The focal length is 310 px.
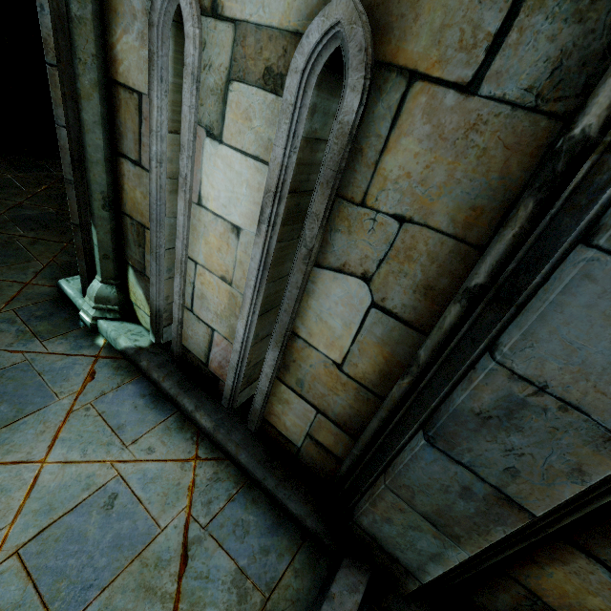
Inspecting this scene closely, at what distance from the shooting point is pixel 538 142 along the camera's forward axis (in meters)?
0.96

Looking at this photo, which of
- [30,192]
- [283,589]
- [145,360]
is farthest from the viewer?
[30,192]

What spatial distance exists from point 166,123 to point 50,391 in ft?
7.10

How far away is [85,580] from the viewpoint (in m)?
1.62

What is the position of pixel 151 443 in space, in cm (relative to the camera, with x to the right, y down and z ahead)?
(-114, 102, 227)

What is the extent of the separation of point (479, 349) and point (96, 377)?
2826 mm

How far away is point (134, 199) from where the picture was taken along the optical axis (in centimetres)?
232

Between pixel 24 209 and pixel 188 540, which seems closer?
pixel 188 540

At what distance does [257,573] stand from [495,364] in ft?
6.14

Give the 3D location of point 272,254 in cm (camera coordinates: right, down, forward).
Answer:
(-19, -29, 174)

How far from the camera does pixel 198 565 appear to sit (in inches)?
70.7

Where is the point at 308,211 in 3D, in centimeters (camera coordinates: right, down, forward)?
(2, -47, 151)

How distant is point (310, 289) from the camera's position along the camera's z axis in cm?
167

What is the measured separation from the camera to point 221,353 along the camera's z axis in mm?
2373

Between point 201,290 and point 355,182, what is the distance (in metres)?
1.39

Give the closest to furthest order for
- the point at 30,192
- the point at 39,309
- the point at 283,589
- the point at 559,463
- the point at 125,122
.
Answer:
the point at 559,463 → the point at 283,589 → the point at 125,122 → the point at 39,309 → the point at 30,192

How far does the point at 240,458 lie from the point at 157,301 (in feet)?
4.73

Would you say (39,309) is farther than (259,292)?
Yes

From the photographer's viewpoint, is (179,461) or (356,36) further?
(179,461)

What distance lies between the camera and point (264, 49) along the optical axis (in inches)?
53.3

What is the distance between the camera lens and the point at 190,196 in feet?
6.35

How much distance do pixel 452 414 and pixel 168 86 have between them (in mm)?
2241

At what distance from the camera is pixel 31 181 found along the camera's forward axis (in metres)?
4.97
